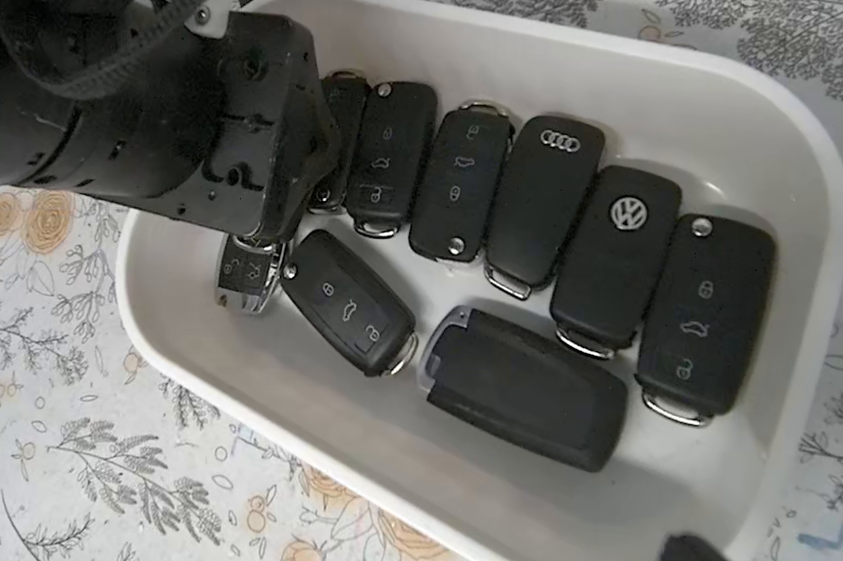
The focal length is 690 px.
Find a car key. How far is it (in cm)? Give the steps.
Pixel: (708, 303)
Opposite edges: (673, 419), (734, 220)
Apparent size = sqrt((734 - 673)^2 + (419 - 220)^2) = 208 px
Physical size: about 6.9 cm
Distance = focal length * physical size / apparent size = 690 * 6.9 / 208 = 22.9 cm
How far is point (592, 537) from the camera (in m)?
0.237
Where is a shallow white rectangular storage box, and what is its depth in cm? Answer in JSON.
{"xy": [565, 528], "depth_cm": 24.4}
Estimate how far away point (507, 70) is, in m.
0.278
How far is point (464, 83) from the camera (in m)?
0.305
